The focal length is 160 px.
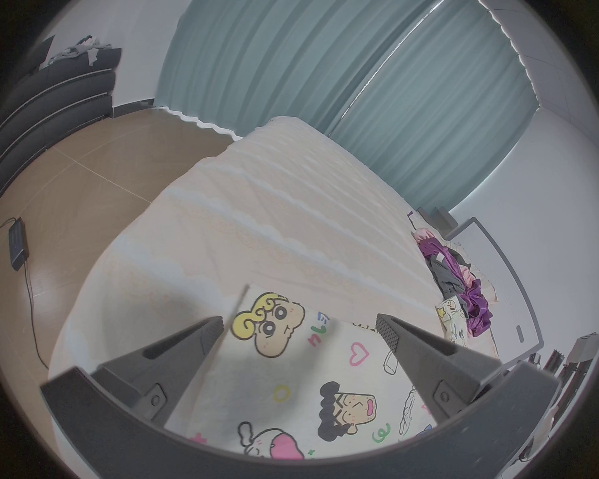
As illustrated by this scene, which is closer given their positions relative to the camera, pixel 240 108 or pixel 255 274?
pixel 255 274

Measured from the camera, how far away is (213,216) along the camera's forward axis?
13.4 centimetres

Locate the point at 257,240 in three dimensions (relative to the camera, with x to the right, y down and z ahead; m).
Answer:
(-0.037, 0.002, 0.142)

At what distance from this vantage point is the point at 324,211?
0.241 meters

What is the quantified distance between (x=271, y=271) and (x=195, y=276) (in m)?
0.058

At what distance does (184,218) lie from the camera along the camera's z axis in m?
0.119

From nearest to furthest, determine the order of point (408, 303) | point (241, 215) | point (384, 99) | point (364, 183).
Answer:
1. point (241, 215)
2. point (408, 303)
3. point (364, 183)
4. point (384, 99)

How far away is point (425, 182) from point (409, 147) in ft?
1.475

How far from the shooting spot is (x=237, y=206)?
0.156m

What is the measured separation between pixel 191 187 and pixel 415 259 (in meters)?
0.479

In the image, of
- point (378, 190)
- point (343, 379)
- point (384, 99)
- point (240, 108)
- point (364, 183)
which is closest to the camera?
point (343, 379)

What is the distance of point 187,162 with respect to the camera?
2.473 ft

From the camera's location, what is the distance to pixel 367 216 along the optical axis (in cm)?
33.8

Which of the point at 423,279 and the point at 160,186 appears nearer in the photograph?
the point at 423,279

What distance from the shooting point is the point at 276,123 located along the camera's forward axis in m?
0.520

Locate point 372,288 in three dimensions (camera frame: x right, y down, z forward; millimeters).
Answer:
(92, 62, 185)

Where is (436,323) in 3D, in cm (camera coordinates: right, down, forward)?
(26.7, 16.4, 22.8)

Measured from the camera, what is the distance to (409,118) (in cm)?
95.2

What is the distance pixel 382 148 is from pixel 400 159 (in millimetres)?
208

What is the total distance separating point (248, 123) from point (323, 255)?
144.7 centimetres

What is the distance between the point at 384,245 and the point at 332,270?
7.06 inches

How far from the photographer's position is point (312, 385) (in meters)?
0.084
